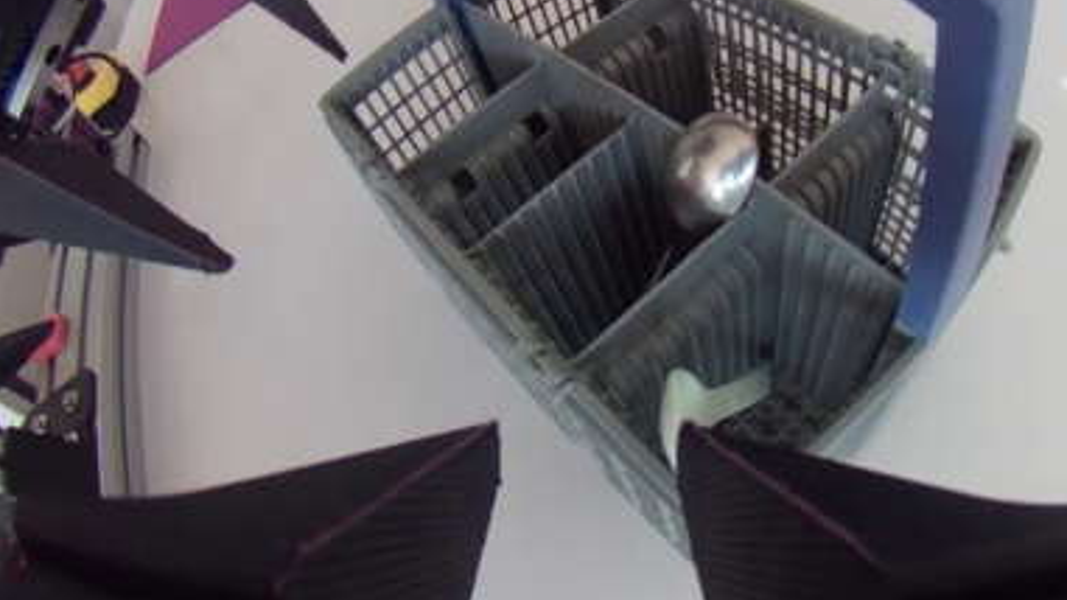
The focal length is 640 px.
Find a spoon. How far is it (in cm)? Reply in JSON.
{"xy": [712, 164], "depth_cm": 17.2}
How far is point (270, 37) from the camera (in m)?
0.521
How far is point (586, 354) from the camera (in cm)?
16.0
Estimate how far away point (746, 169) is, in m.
0.169
